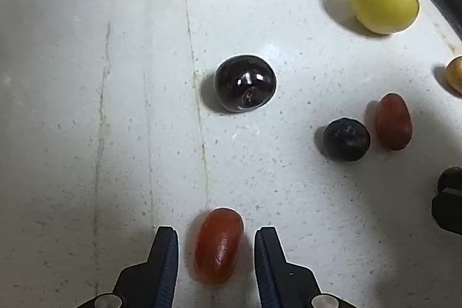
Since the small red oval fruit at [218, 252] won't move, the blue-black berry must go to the left in the image to meet it.
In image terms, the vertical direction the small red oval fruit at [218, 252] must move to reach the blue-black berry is up.
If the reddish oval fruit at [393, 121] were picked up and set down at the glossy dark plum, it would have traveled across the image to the left.
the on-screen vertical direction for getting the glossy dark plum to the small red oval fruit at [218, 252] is down
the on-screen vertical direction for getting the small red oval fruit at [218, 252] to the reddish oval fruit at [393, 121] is up
